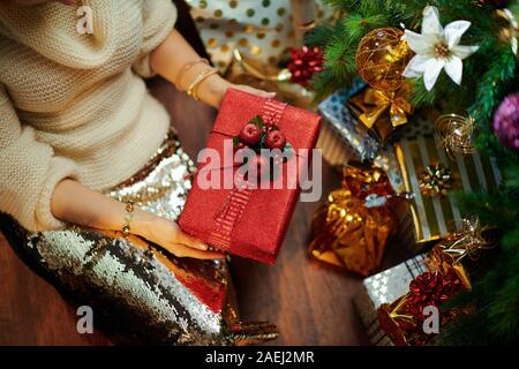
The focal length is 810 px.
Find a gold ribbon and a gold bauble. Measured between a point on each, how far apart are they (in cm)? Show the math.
Gold ribbon: at (385, 104), depth ≈ 145.7 cm
Gold bauble: at (383, 58), depth ≈ 126.3 cm
Difference in the image plane ≈ 6.2 cm
Depth difference = 145.7 - 126.3 = 19.4 cm
Straight-line distance = sqrt(difference in the image plane^2 + depth difference^2) = sqrt(6.2^2 + 19.4^2) = 20.4 cm
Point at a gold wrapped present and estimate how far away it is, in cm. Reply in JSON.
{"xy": [438, 180], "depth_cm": 148.4}
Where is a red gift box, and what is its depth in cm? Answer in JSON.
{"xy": [239, 204], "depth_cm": 128.9}
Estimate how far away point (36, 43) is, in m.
1.22
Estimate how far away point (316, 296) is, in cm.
167.2
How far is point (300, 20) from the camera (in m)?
1.60
